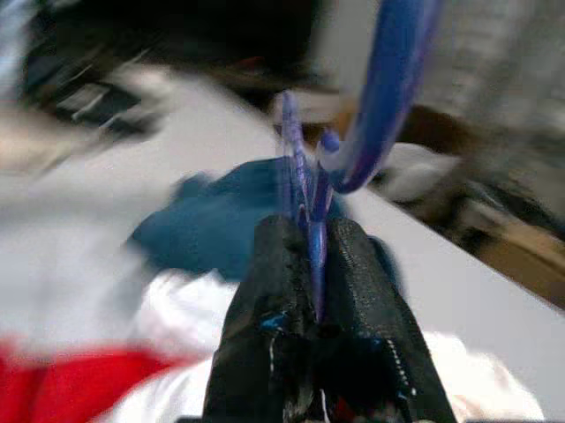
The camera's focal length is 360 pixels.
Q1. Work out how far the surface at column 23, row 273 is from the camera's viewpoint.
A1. 34.4 centimetres

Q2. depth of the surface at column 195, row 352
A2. 27.1 centimetres

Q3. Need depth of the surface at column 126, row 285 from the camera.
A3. 36.6 centimetres

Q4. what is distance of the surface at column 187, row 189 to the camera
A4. 52.2 centimetres

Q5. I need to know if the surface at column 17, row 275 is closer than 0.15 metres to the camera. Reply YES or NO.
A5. NO

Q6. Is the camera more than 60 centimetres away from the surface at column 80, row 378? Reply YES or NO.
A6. NO

